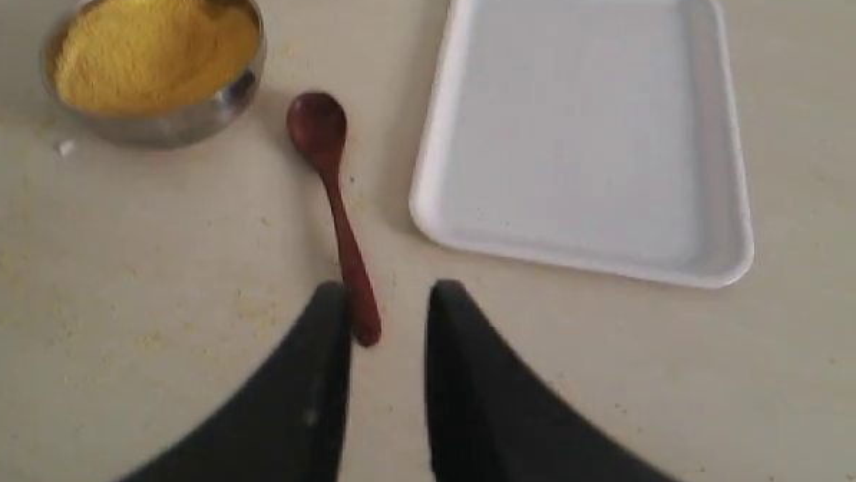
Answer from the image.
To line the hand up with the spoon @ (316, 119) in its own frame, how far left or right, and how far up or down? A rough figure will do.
left: 5 centimetres and down: 8 centimetres

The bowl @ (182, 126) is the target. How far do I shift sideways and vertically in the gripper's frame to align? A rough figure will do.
left: 12 centimetres and down: 7 centimetres

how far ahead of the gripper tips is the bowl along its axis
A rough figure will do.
about 30 centimetres

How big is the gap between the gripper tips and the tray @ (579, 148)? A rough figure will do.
about 36 centimetres

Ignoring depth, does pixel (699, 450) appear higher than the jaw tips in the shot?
no

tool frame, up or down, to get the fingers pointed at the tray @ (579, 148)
down

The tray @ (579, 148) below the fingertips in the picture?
no

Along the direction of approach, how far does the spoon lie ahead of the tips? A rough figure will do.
about 34 centimetres

